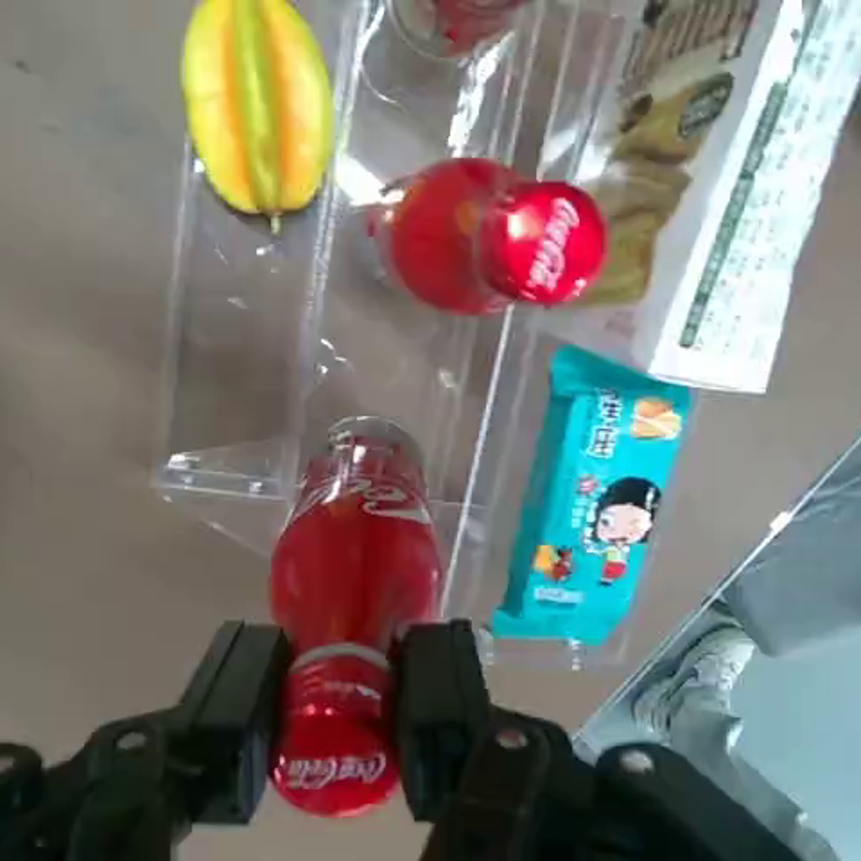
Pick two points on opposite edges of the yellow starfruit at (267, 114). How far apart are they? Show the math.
Actual size ~ 7.0 cm
Edge pixels: (187, 114), (334, 114)
Size in pixels = 334 - 187 = 147 px
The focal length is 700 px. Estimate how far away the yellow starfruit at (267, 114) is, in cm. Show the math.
Depth = focal length * actual size / size in pixels = 700 * 7.0 / 147 = 33.3 cm
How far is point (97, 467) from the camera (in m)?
0.418
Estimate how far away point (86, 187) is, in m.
0.374
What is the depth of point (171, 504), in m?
0.431
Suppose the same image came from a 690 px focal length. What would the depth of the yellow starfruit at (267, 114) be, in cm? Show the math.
Depth = focal length * actual size / size in pixels = 690 * 7.0 / 147 = 32.9 cm
